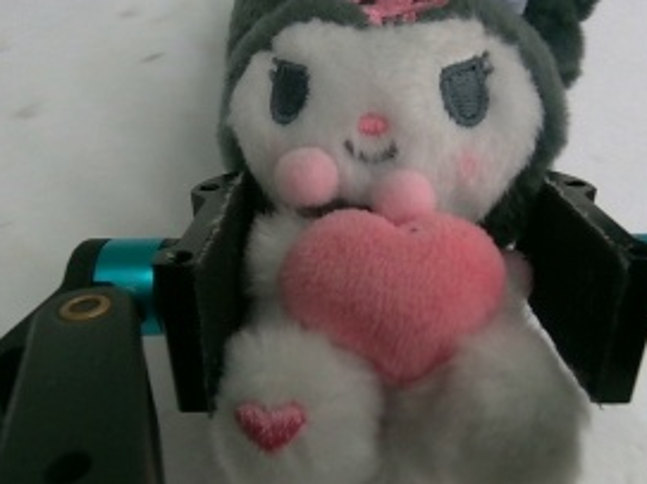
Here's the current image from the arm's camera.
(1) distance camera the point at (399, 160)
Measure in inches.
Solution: The camera is 3.2 in from the point at (399, 160).
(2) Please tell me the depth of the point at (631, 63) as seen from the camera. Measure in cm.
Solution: It's roughly 18.2 cm from the lens.
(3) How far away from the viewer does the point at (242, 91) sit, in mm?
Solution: Its depth is about 89 mm.
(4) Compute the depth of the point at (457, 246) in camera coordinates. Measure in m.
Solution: Depth: 0.075 m.
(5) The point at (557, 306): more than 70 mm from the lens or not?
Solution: Yes
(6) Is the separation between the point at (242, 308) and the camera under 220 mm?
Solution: Yes
